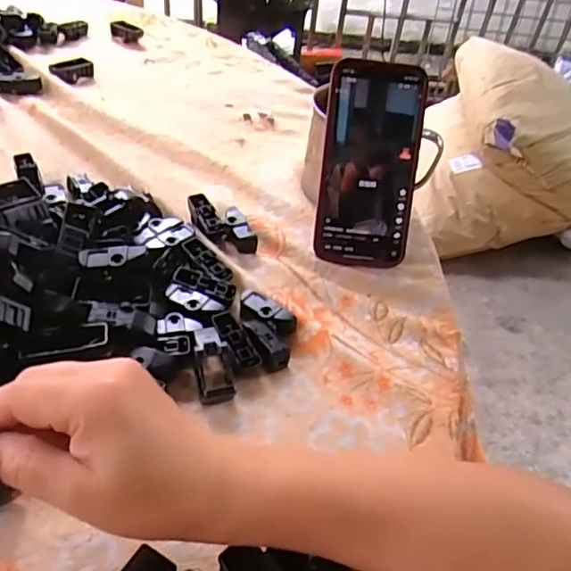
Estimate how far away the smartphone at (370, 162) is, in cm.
45.3
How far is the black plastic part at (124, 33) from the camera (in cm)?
72.5
